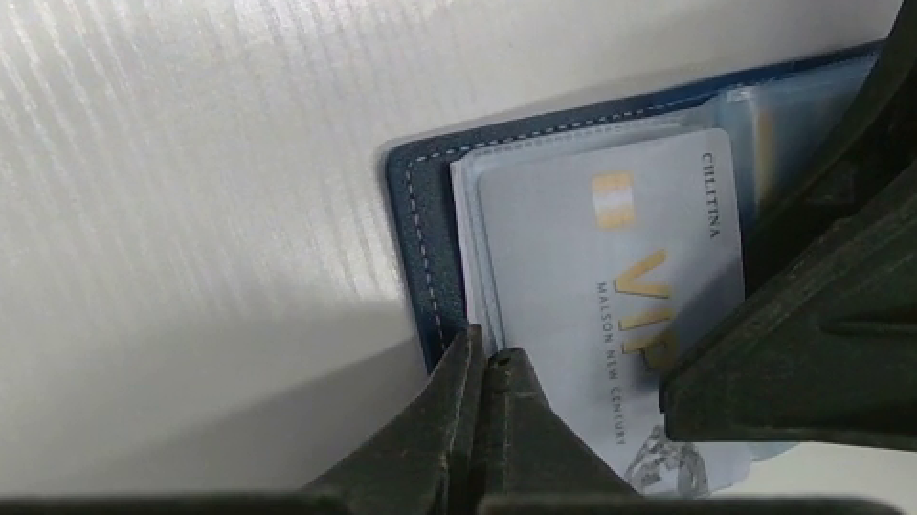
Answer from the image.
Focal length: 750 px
- does the tool need to go right to center on the pale grey-white VIP card at column 626, row 284
Answer in JSON.
- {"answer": true}
- how far till the fingertips are even with the pale grey-white VIP card at column 626, row 284
Report lengths in inches. Answer in JSON.
- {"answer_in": 0.6}
